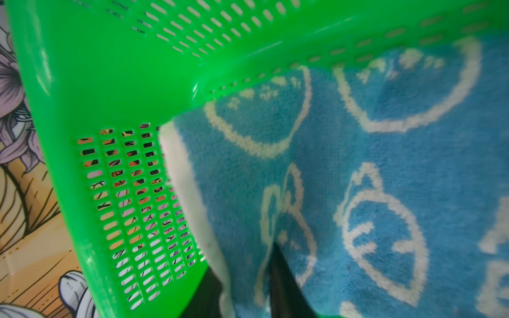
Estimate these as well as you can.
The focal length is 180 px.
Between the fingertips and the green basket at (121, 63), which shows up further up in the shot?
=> the green basket at (121, 63)
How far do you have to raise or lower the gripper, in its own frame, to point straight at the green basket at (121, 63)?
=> 8.5 cm up
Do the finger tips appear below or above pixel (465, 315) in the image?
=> above
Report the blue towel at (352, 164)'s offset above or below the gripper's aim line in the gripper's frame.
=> 4.4 cm up
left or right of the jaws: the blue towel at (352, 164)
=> right
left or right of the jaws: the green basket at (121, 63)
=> left
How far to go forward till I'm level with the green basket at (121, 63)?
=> roughly 6.0 cm
